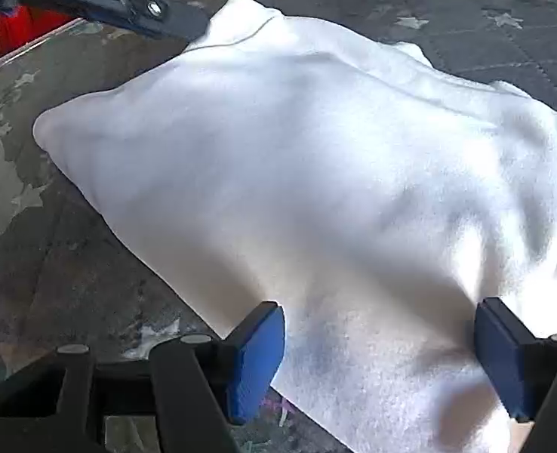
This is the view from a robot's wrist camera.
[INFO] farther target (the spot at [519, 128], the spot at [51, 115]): spot at [51, 115]
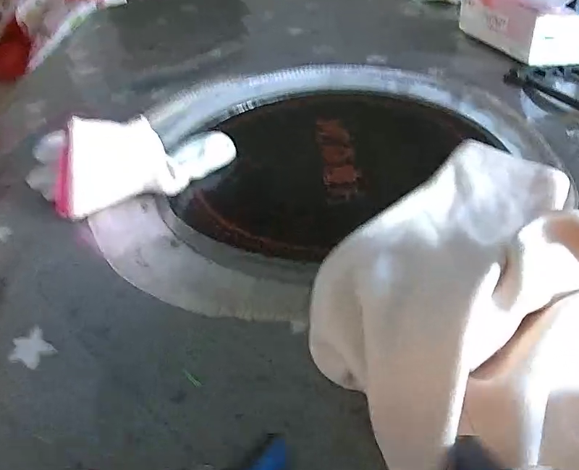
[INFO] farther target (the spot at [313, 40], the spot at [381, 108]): spot at [313, 40]
